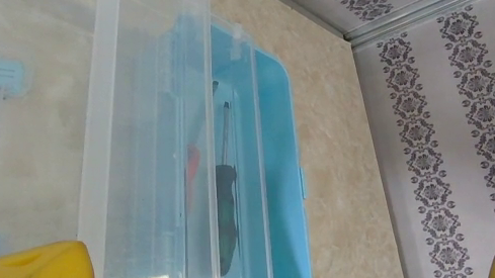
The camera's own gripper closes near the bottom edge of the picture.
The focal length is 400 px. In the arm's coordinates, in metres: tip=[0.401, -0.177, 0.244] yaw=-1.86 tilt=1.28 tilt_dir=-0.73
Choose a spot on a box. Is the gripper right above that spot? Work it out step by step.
Box: at (279, 209)
Going straight down, the gripper lands: below the image
Gap right in the image ≈ 0.225 m
Gap up in the image ≈ 0.125 m
Image right, in the arm's axes = (cos(yaw), sin(yaw)) = (cos(-1.86), sin(-1.86)) = (-0.285, -0.958)
Image up, in the arm's axes = (-sin(yaw), cos(yaw)) = (0.958, -0.285)
Move = gap right * image right + gap up * image up = 0.225 * (-0.285, -0.958) + 0.125 * (0.958, -0.285) = (0.056, -0.251) m
Target = tip + move = (0.401, -0.177) + (0.056, -0.251) = (0.457, -0.428) m
Distance to move = sqrt(0.056^2 + (-0.251)^2) = 0.257 m
Lined up (within 0.02 m)? 0.257 >= 0.02, so no
